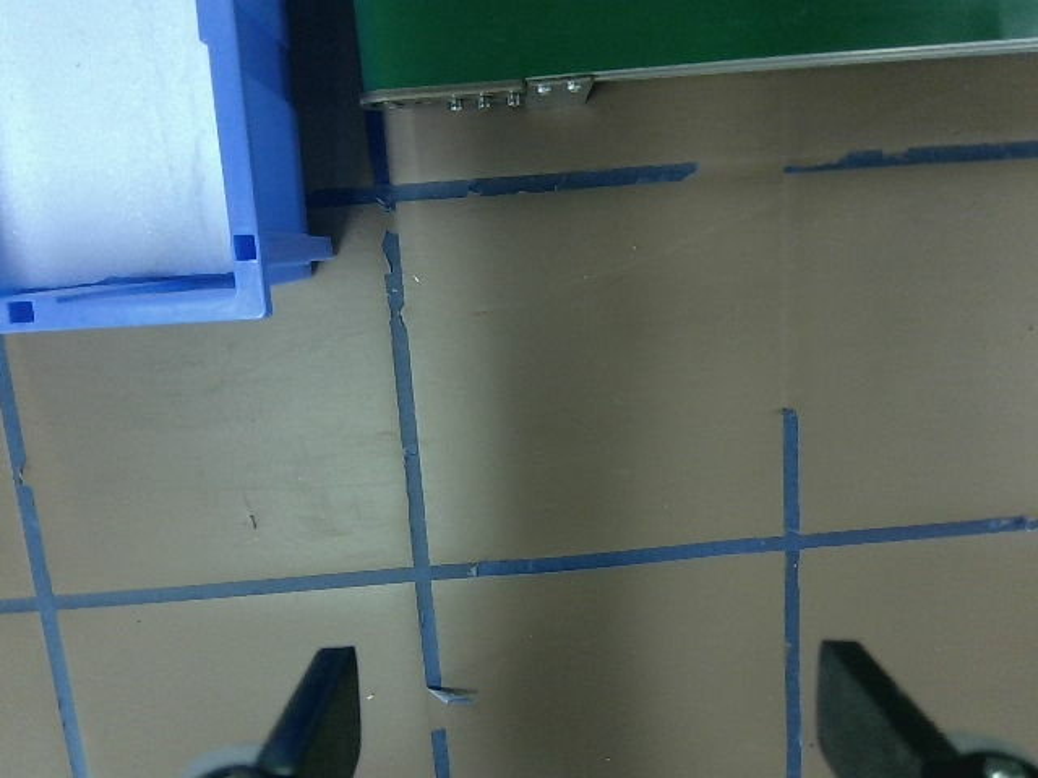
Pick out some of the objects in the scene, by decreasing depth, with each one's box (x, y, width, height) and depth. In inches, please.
green conveyor belt: [355, 0, 683, 92], 14.1 in
blue plastic bin: [0, 0, 331, 332], 12.6 in

